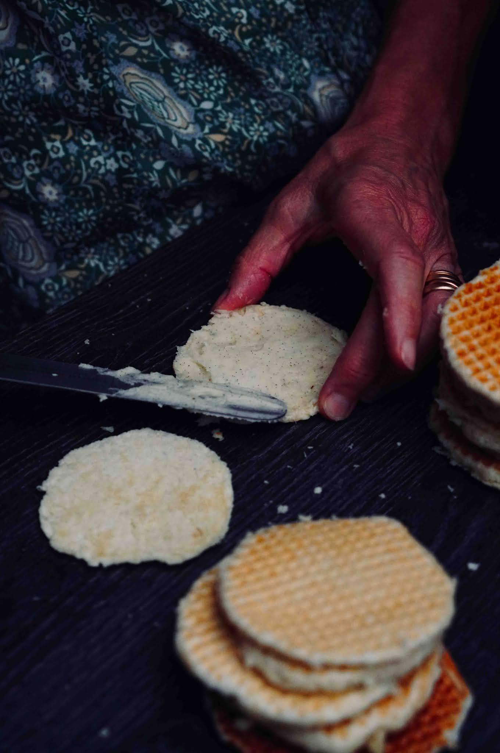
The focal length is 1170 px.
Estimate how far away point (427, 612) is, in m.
0.458
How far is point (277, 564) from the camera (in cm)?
47.9
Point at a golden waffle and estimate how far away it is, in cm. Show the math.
Pixel: (336, 592)
Edges: (219, 583), (452, 599)
Apparent size = √((452 - 219)² + (599 - 583)²) = 234 px
Actual size ≈ 9.3 cm
Depth = focal length × actual size / apparent size = 1170 × 9.3 / 234 = 46.5 cm
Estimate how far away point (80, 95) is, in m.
0.660
